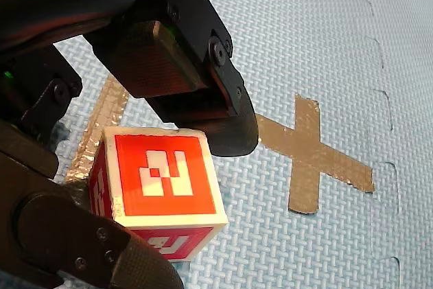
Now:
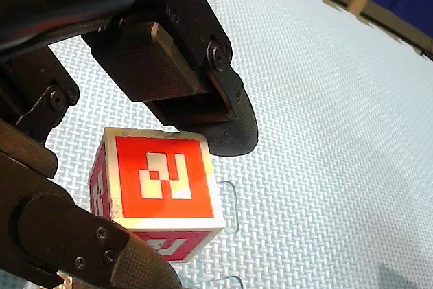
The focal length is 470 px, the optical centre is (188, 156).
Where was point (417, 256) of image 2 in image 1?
out of view
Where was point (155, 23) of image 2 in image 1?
moved
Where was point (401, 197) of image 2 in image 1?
out of view
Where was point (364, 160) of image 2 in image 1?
out of view
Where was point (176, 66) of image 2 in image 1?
moved
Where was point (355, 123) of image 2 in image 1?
out of view
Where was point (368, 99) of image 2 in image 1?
out of view
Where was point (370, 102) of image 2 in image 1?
out of view
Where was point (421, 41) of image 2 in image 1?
out of view
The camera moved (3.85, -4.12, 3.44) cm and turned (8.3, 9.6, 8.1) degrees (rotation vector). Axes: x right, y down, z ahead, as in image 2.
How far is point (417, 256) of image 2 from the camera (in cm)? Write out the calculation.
In image 1: out of view, so can't triangulate
Depth ≈ 26.4 cm
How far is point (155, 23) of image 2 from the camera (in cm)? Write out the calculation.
In image 1: it moved, so can't triangulate
Depth ≈ 10.7 cm
